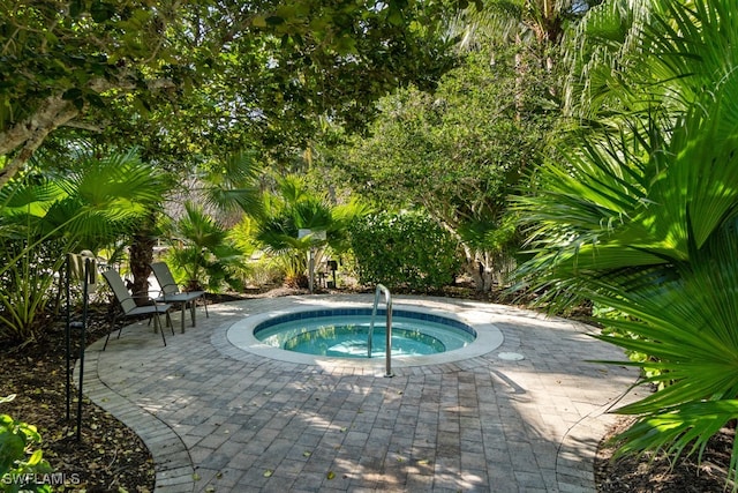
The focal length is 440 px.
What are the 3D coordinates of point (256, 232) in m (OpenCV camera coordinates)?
(-2.76, -0.34, 10.87)

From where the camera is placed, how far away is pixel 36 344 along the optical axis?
19.5ft

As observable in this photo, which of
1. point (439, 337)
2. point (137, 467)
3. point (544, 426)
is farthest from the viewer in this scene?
point (439, 337)

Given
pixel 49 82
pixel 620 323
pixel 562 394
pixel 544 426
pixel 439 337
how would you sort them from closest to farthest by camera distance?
pixel 620 323 < pixel 49 82 < pixel 544 426 < pixel 562 394 < pixel 439 337

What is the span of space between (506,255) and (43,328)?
8.71 metres

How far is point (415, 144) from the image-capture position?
31.1 feet

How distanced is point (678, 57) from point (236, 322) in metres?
6.94

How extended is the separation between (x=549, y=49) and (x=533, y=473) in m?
9.42

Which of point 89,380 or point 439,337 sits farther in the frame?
point 439,337

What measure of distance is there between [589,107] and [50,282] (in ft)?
23.9

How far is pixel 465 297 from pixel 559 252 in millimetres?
8662

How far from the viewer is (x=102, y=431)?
3.69 m

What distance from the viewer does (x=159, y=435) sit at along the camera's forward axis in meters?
3.62

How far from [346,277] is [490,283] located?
4525mm

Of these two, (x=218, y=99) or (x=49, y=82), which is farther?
(x=218, y=99)

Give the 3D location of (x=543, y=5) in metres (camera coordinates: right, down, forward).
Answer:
(4.24, -5.85, 10.73)

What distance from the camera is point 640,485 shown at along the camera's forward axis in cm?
289

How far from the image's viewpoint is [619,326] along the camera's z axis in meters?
1.85

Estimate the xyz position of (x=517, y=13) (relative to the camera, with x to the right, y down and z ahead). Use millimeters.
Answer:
(3774, -5932, 11266)

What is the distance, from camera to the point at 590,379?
507 cm

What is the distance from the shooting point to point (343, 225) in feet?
37.1

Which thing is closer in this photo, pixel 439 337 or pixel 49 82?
pixel 49 82

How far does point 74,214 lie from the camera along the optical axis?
212 inches
